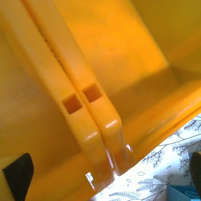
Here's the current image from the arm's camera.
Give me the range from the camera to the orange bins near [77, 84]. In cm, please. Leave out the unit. 6.9
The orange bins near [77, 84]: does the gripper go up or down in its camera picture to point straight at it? up
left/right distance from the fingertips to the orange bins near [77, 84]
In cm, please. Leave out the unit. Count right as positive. -1.5
